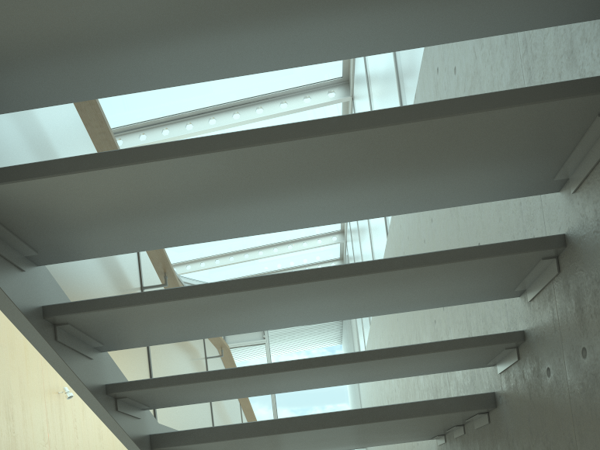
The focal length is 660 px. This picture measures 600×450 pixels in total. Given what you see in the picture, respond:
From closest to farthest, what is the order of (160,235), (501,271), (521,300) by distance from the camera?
(160,235) → (501,271) → (521,300)

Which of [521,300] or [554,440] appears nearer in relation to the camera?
[554,440]

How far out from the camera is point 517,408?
96.1 inches

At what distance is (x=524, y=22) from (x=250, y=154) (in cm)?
62

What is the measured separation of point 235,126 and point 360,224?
7.02ft

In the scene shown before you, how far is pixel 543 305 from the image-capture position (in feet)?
6.99

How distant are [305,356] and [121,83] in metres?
13.5

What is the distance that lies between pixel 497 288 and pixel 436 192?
53cm

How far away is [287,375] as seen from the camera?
240cm

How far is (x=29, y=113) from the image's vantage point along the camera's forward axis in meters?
2.29

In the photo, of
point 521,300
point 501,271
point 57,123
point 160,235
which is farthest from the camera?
point 57,123

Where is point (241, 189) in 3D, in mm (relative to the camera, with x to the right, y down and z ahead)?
(-145, -79, 1732)

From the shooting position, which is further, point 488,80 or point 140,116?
point 140,116

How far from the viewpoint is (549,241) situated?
1.95 meters

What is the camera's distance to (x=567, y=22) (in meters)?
1.60

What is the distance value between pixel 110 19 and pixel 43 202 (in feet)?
1.56

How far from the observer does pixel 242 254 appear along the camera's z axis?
1388 cm

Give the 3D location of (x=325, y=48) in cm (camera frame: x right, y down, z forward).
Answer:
(5, -34, 157)

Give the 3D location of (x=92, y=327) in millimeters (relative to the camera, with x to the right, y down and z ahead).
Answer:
(-657, 310, 2097)

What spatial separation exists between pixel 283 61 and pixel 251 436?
5.51 feet

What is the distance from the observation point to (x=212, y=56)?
1543 millimetres

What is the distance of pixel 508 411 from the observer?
2.57 meters

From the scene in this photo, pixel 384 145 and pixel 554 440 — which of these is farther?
pixel 554 440
